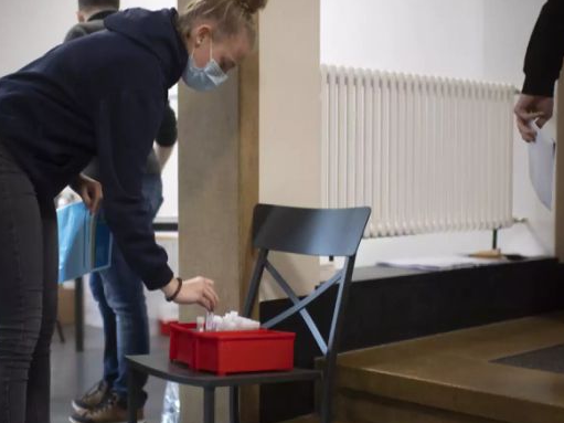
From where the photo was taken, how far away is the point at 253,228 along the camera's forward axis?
8.21ft

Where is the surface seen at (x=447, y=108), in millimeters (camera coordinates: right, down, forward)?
(584, -362, 3497)

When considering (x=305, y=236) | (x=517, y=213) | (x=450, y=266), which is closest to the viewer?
(x=305, y=236)

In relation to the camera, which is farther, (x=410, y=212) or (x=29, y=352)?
(x=410, y=212)

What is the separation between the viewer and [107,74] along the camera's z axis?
6.20 feet

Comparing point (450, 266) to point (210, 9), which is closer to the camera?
point (210, 9)

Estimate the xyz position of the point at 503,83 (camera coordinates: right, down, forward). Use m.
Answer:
(0.84, -0.49, 3.78)

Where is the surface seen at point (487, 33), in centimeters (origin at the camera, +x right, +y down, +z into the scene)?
(82, -71, 397)

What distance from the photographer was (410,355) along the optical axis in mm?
2817

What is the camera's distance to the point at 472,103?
360 cm

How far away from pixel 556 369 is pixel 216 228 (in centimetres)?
99

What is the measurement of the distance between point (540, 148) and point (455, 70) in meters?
0.83

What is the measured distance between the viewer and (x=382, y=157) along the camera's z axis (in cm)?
324

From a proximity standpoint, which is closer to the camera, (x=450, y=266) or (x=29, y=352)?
(x=29, y=352)

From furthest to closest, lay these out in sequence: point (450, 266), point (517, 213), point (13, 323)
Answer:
point (517, 213), point (450, 266), point (13, 323)

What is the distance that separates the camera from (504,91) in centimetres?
375

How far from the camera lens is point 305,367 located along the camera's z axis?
2.67 m

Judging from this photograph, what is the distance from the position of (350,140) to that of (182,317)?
84 cm

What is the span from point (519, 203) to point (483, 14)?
77cm

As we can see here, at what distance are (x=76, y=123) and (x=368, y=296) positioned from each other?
128 centimetres

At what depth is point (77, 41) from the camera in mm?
1959

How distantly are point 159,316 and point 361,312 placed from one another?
2210 mm

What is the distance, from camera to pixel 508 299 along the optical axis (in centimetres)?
353
